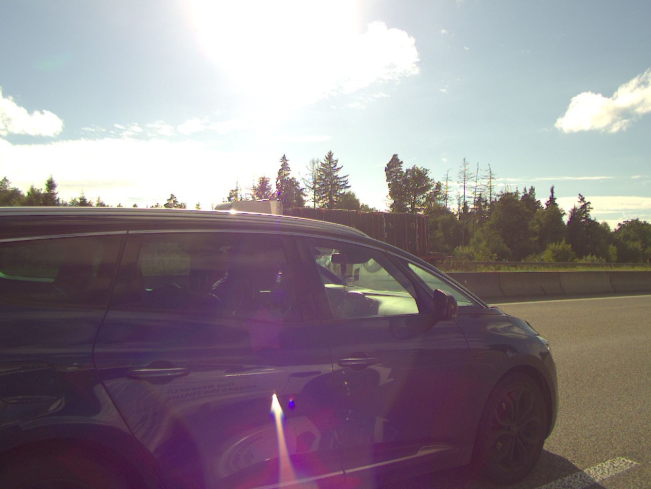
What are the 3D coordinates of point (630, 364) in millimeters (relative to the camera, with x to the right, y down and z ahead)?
(4006, 1532, 6806)

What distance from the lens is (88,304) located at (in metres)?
1.77

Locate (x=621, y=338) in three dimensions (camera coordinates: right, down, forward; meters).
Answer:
(5.06, 1.57, 8.84)

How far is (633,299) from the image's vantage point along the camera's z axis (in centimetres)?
1577

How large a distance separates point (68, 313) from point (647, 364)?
7.35 meters

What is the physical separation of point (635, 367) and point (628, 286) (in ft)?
56.2

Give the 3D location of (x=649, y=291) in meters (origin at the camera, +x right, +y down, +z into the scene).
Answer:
(12.05, 1.70, 19.35)

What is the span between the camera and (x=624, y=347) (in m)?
8.02

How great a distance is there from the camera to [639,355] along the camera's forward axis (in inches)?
290

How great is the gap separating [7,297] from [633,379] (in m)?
6.47

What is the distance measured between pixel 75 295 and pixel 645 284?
1007 inches

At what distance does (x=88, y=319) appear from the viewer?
173 cm

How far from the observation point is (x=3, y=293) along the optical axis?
245cm

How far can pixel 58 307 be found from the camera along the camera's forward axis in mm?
1749

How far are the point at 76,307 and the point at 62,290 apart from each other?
0.51 ft

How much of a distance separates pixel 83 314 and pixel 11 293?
1114mm

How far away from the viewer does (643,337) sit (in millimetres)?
9016

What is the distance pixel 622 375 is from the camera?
609 centimetres
